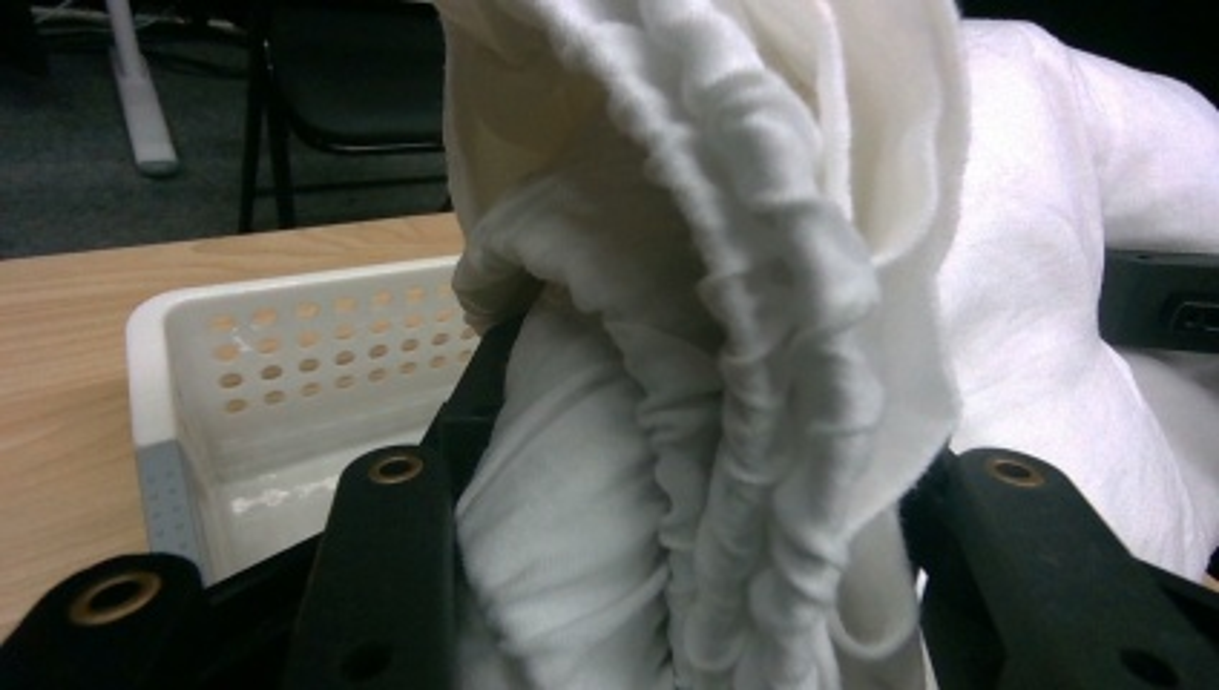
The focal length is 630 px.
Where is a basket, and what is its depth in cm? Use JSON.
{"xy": [294, 369], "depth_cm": 26.7}
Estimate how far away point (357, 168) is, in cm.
141.4
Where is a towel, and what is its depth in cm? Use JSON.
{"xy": [708, 145], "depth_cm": 5.7}
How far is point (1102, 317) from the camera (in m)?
0.158
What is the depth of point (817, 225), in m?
0.054
